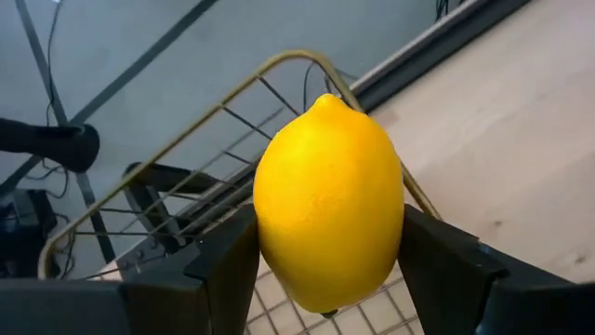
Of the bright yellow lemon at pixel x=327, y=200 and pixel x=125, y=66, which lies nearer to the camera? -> The bright yellow lemon at pixel x=327, y=200 is closest.
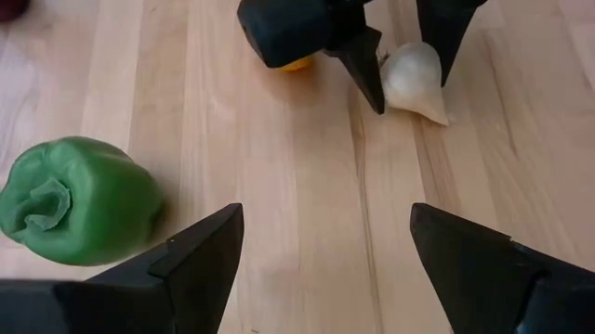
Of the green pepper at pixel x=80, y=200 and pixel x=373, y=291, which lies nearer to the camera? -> The green pepper at pixel x=80, y=200 is closest.
